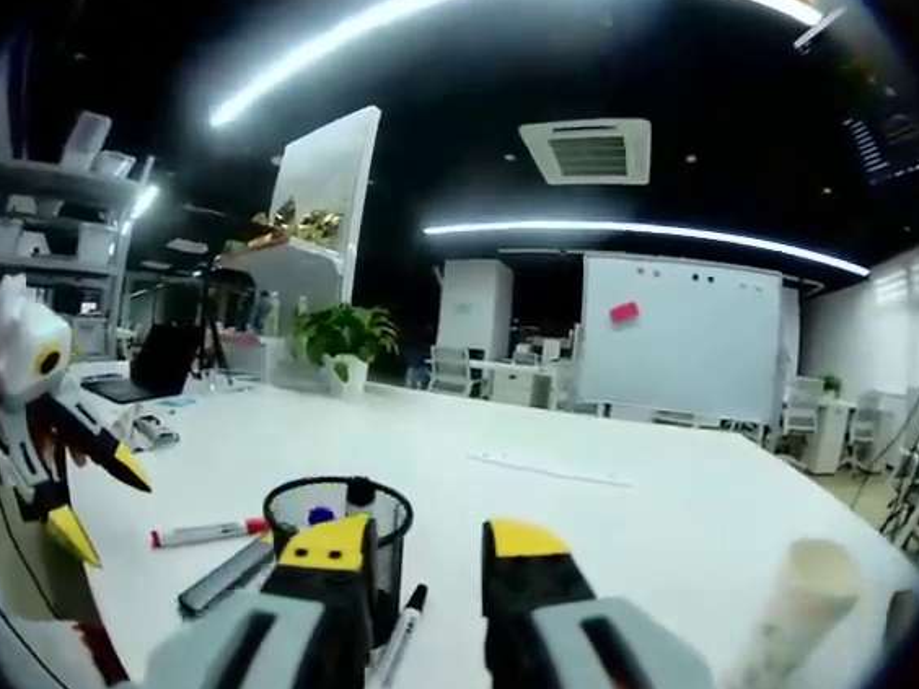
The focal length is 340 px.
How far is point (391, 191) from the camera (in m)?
3.537
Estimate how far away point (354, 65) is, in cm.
162.0
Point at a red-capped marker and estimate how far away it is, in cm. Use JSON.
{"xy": [191, 535], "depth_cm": 21.9}
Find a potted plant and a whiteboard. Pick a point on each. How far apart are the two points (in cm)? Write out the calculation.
Potted plant: pixel (342, 337), depth ≈ 101.1 cm
Whiteboard: pixel (698, 351), depth ≈ 100.9 cm
Difference in the image plane ≈ 126.9 cm
Depth difference = 101.1 - 100.9 = 0.2 cm
Straight-line distance = √(difference in the image plane² + depth difference²) = √(126.9² + 0.2²) = 126.9 cm
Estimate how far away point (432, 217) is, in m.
4.149
